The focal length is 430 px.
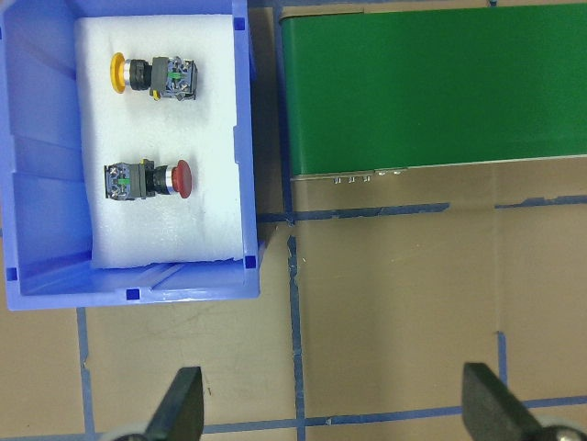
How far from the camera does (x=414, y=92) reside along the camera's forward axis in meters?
0.41

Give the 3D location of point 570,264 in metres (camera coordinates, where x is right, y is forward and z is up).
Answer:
(0.324, 0.499, -0.049)

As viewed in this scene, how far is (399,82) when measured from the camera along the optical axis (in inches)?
16.18

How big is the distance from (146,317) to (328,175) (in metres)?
0.26

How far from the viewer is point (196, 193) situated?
0.45 metres

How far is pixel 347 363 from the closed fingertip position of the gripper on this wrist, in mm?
352

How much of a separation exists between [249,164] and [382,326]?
0.26m

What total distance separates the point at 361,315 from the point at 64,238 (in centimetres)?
32.3

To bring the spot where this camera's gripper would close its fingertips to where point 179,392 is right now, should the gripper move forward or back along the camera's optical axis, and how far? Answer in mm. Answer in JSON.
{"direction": "back", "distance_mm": 34}

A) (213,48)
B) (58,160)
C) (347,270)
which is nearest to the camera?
(58,160)

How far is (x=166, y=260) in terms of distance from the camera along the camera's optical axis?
0.45 meters

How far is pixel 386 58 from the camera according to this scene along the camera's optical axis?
0.41 meters

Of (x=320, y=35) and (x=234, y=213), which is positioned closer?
(x=320, y=35)

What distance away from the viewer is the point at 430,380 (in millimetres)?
498

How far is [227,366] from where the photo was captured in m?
0.49

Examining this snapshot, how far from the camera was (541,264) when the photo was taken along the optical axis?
0.50m

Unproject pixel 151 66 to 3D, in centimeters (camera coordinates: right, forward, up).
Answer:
(-14.1, 41.5, 15.2)

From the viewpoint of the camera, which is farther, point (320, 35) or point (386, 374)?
point (386, 374)

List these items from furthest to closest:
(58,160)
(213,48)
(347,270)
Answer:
(347,270) > (213,48) > (58,160)

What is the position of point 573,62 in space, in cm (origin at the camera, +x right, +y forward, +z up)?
(27.5, 42.0, 15.9)

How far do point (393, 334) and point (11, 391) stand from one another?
0.44 m

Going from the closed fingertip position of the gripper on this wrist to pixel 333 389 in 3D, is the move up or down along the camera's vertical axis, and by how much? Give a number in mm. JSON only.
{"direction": "down", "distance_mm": 136}

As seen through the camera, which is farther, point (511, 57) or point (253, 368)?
point (253, 368)

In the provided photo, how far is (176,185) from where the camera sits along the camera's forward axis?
0.42 m

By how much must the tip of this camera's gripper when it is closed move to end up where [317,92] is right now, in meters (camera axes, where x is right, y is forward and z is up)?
(0.008, 0.247, 0.182)

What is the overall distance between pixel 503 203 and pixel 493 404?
423mm

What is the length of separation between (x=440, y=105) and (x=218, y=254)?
0.27 m
